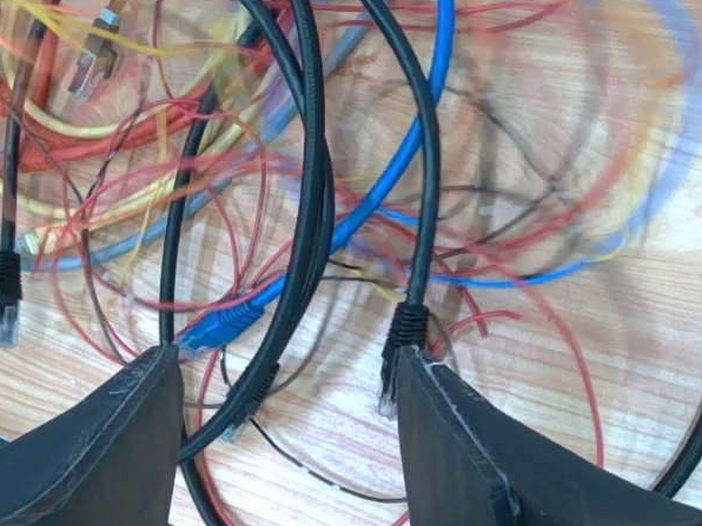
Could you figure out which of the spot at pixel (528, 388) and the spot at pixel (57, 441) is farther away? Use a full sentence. Between the spot at pixel (528, 388) and the spot at pixel (57, 441), the object deeper in the scene is the spot at pixel (528, 388).
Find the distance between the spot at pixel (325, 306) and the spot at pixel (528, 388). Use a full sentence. In the real scene, the spot at pixel (325, 306) and the spot at pixel (528, 388) are separated by 8.2 centimeters, point to point.
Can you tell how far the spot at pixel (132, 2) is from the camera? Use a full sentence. The distance from the camera to the spot at pixel (132, 2) is 35.3 centimeters.
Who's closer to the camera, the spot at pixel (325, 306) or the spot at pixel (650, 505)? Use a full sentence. Of the spot at pixel (650, 505) and the spot at pixel (325, 306), the one nearer the lens is the spot at pixel (650, 505).
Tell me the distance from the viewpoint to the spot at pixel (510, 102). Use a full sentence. Looking through the camera, the spot at pixel (510, 102) is about 28.8 centimeters away.
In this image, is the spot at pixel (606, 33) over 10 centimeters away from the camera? Yes
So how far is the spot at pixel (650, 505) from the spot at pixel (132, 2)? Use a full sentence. The spot at pixel (650, 505) and the spot at pixel (132, 2) are 34.2 centimeters apart.
